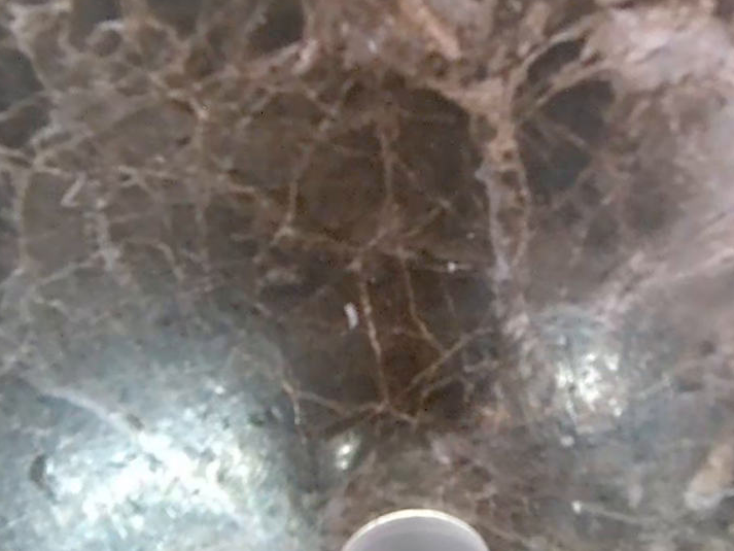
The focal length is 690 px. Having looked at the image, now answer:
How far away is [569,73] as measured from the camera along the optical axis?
8.4 centimetres

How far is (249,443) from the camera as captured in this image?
0.339 ft

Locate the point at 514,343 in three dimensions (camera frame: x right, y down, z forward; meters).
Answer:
(0.021, 0.009, 0.098)

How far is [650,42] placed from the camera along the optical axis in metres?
0.08

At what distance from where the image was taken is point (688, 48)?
0.08 metres

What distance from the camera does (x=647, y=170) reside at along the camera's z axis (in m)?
0.09

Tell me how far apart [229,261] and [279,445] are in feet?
0.09

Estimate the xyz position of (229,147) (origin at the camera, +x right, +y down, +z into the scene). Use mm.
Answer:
(-17, -15, 88)

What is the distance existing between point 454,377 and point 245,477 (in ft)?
0.11

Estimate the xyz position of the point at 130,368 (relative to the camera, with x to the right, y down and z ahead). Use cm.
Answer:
(-3.2, 1.2, 9.9)

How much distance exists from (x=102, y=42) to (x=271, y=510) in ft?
0.22

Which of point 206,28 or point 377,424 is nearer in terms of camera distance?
point 206,28

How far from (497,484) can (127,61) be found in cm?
7.6

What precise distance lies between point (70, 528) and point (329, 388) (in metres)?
0.04

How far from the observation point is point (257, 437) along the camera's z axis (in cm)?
10.3

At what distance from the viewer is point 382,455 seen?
105mm

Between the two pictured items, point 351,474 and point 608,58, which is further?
point 351,474

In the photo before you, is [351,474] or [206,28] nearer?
[206,28]

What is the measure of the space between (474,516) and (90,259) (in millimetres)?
66

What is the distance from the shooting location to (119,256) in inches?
3.66

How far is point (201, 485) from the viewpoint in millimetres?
106
